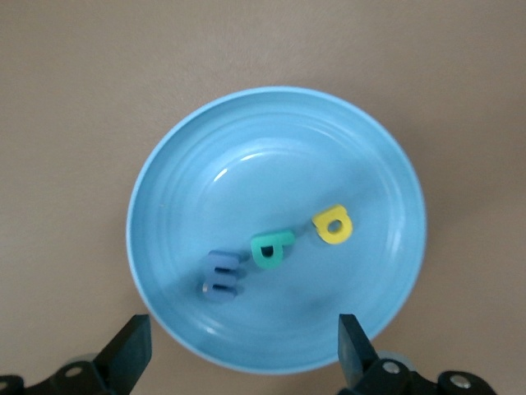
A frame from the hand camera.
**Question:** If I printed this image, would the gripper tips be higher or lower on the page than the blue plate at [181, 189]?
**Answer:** Lower.

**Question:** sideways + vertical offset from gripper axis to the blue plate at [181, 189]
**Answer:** 0.048 metres to the left, then 0.065 metres up.

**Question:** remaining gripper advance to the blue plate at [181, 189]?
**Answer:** Roughly 0.060 metres.

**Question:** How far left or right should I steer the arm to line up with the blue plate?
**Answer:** 0.048 metres to the left.

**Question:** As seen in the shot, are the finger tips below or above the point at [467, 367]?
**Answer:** Above.

